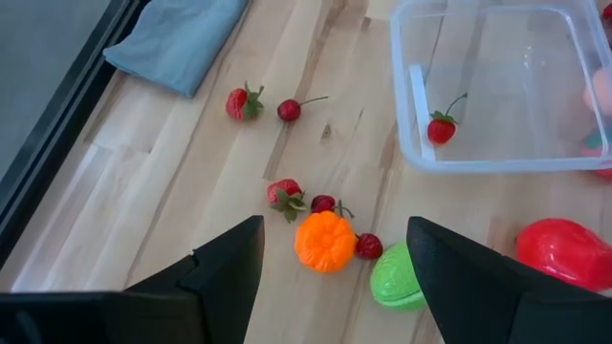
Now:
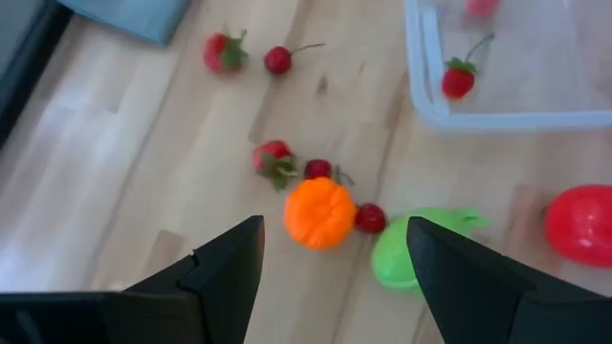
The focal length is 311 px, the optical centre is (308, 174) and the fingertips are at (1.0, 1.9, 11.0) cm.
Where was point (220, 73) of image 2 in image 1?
[240, 121]
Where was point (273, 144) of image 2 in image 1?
[285, 182]
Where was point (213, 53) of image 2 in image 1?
[235, 105]
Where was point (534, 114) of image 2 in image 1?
[504, 159]
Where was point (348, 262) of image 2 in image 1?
[349, 286]
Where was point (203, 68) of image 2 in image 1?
[225, 116]
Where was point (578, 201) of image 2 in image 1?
[542, 232]
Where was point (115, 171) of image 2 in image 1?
[146, 204]
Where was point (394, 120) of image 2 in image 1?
[388, 161]
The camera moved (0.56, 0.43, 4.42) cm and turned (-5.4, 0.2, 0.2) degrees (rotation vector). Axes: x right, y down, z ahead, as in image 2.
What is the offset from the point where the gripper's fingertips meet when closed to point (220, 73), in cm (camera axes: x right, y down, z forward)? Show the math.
Match in image 1: (240, 121)
Lens distortion: small
Without the rotation = (240, 121) rotated by (5.4, -0.2, -0.2) degrees = (237, 90)
Disparity in x = 237 - 220 = 17 px
Pixels from centre = 237 - 308 = -71 px
Depth = (focal length * move right - pixels from centre * move ahead) / disparity = (311 * 0.56 - (-71) * 4.42) / 17 = (174.16 - (-313.82)) / 17 = 487.98 / 17 = 28.7 cm
Right of the camera ~ -8.2 cm
Down from the camera ~ -9.5 cm
Offset = (right, down, depth) - fingertips = (-8.2, -9.5, 28.7) - (1.0, 1.9, 11.0) = (-9.2, -11.4, 17.7) cm
Is that point where the fingertips would close? no
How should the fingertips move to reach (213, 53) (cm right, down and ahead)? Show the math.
Match in image 1: (235, 105)
Lens distortion: small
Without the rotation = (235, 105) rotated by (5.4, -0.2, -0.2) degrees = (232, 74)
Disparity in y = 74 - 53 = 21 px
Pixels from centre = 74 - 174 = -100 px
Depth = (focal length * move down - pixels from centre * move ahead) / disparity = (311 * 0.43 - (-100) * 4.42) / 21 = (133.73 - (-442)) / 21 = 575.73 / 21 = 27.4 cm
Right of the camera = (x - centre x) * depth / focal length = (213 - 308) * 27.4 / 311 = -8.4 cm
Down from the camera = (y - centre y) * depth / focal length = (53 - 174) * 27.4 / 311 = -10.7 cm
Offset = (right, down, depth) - fingertips = (-8.4, -10.7, 27.4) - (1.0, 1.9, 11.0) = (-9.4, -12.6, 16.4) cm
Is that point where the fingertips would close? no
